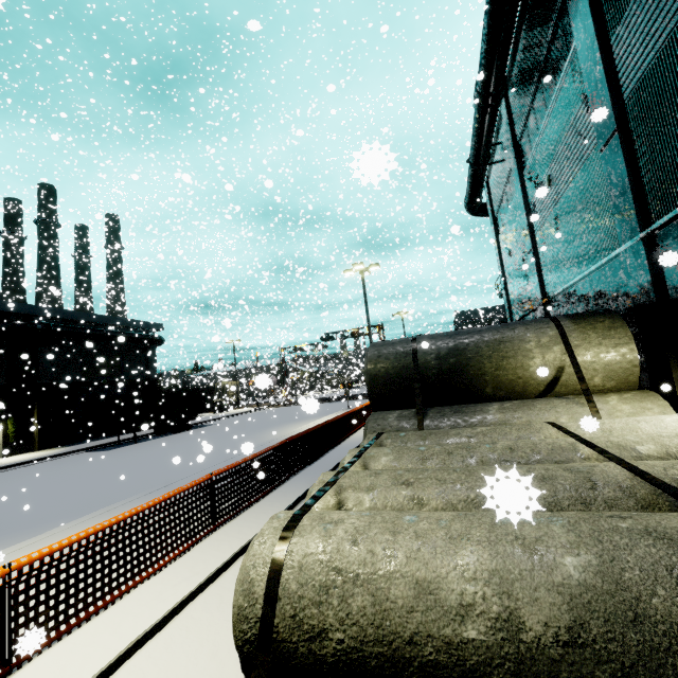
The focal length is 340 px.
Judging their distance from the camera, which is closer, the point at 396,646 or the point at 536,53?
the point at 396,646

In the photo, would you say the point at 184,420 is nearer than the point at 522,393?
No

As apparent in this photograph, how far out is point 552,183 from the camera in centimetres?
1172

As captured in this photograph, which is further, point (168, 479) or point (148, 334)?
point (148, 334)

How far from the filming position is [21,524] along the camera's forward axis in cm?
933

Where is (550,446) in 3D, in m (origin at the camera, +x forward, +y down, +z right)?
(3.81, 1.21, 2.37)

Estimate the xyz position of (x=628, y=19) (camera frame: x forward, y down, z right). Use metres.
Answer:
(6.86, -6.47, 5.87)

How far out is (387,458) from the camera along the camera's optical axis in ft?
14.0

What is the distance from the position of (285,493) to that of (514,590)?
7.65m

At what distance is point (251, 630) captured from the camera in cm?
205

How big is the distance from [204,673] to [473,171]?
72.7ft

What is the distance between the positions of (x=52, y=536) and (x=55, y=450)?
2136 cm

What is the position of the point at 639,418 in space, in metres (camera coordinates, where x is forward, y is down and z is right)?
(4.55, 1.07, 4.03)

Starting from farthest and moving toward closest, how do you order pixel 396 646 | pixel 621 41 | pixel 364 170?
pixel 621 41, pixel 396 646, pixel 364 170

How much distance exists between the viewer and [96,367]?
1185 inches

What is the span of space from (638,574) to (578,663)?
1.65 ft

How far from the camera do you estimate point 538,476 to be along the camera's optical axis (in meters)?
2.89

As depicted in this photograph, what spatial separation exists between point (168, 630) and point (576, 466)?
5.03 m

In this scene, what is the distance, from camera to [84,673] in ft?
11.4

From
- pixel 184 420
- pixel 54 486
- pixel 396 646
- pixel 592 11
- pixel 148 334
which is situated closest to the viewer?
pixel 396 646

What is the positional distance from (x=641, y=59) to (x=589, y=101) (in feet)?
5.87

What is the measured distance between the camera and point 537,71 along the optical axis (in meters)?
11.9

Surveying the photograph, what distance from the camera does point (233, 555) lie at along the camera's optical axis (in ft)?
18.7
